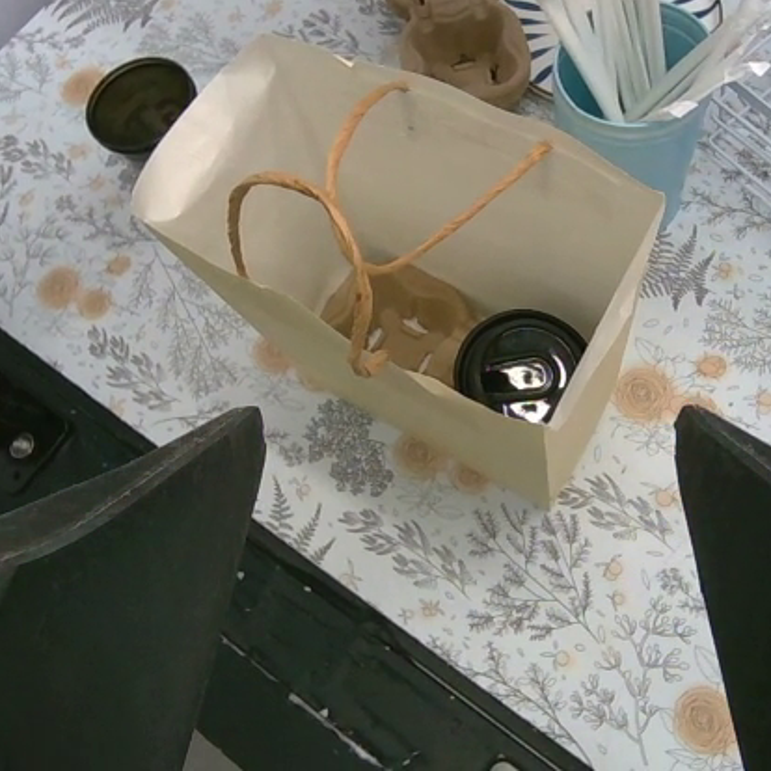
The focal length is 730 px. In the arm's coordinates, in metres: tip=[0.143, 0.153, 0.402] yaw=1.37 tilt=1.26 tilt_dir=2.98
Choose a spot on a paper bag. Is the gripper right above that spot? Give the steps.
Paper bag: at (557, 248)
Spot straight below the gripper: (537, 569)
Gap right in the picture ≈ 0.021 m
Gap up in the picture ≈ 0.151 m
Picture right, in the arm's axes = (cos(yaw), sin(yaw)) = (cos(1.37), sin(1.37)) = (0.199, 0.980)
Picture up, in the arm's axes = (-sin(yaw), cos(yaw)) = (-0.980, 0.199)
Move = gap right · picture right + gap up · picture up = 0.021 · (0.199, 0.980) + 0.151 · (-0.980, 0.199) = (-0.144, 0.051) m
Goal = tip + move = (0.143, 0.153) + (-0.144, 0.051) = (-0.001, 0.204) m
Distance to move = √((-0.144)² + 0.051²) = 0.153 m
Lined up (within 0.02 m)? 0.153 ≥ 0.02, so no
